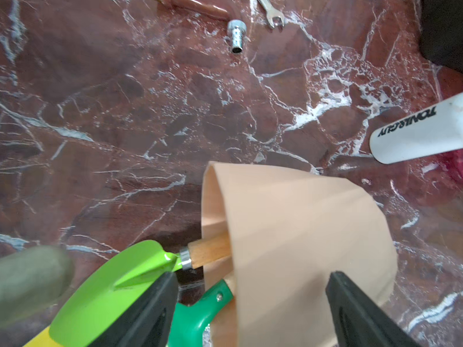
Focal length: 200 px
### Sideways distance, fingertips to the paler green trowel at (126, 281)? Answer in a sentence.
The side-to-side move that centers the gripper on the paler green trowel at (126, 281) is 4 inches to the left.

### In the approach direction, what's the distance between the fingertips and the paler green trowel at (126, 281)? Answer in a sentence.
The paler green trowel at (126, 281) lies ahead of the gripper tips, along the gripper axis, by 2 inches.

